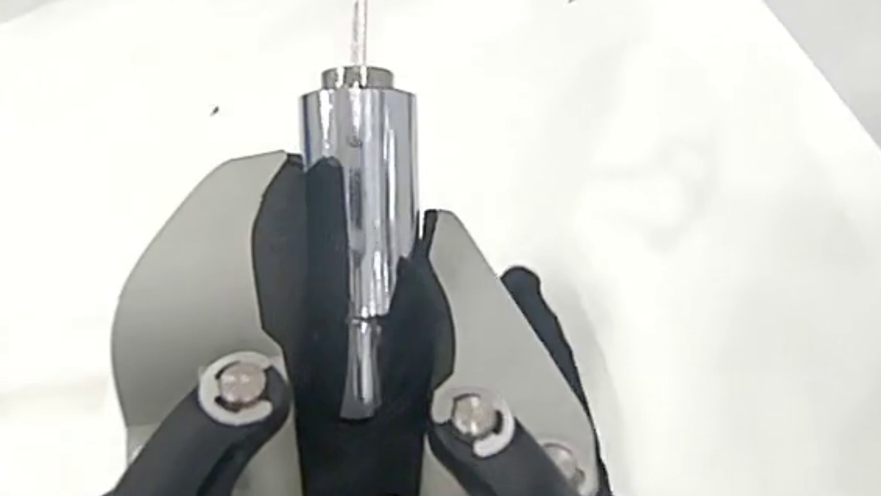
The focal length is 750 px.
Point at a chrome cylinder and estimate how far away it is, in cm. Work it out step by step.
Location: (356, 116)
Opposite edges: (356, 69), (367, 415)
Size in pixels = √((367 - 356)² + (415 - 69)²) = 346 px
True size ≈ 5.2 cm
Distance from the camera = focal length × true size / size in pixels = 750 × 5.2 / 346 = 11.3 cm
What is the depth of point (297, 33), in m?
0.545
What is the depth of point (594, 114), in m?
0.445
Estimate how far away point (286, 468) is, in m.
0.090
